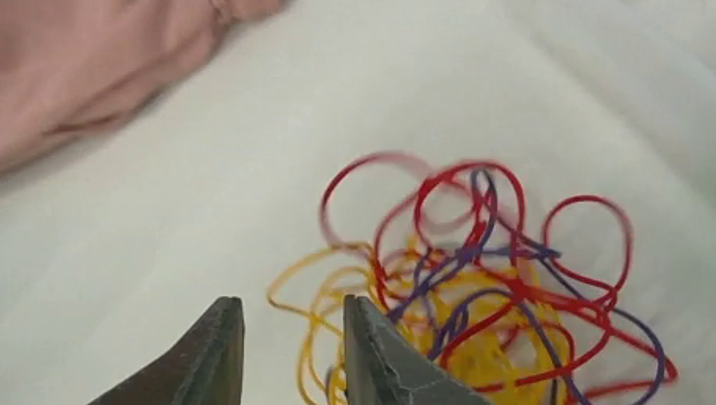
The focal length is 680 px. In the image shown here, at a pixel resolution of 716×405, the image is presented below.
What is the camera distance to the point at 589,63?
269 millimetres

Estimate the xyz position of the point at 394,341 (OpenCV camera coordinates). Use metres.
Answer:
(0.006, 0.023, 0.113)

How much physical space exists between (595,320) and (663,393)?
0.032 m

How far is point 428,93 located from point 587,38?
80 mm

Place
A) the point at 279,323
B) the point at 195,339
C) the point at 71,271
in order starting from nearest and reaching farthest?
the point at 195,339 < the point at 279,323 < the point at 71,271

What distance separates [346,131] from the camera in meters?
0.332

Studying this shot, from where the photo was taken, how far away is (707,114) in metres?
0.225

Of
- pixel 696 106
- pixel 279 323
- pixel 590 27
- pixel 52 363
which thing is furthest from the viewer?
pixel 52 363

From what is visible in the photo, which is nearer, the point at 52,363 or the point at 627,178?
the point at 627,178

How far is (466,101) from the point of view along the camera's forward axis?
0.311 m

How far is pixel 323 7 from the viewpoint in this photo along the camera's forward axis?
0.375 metres

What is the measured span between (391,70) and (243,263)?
0.118 meters

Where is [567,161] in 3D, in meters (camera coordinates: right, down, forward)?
(0.082, -0.016, 0.280)

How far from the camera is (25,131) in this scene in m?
0.387

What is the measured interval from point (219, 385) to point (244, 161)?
10.29 inches

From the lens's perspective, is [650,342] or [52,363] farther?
[52,363]

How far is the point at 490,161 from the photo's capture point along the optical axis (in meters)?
0.293

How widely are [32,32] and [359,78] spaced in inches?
8.73

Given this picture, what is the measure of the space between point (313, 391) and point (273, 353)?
28 mm

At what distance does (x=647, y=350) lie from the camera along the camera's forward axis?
0.238 m

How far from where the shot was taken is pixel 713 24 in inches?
10.99

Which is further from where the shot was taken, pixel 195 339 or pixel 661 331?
pixel 661 331

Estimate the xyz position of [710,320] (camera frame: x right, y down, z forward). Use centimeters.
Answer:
(11.7, 4.0, 23.6)
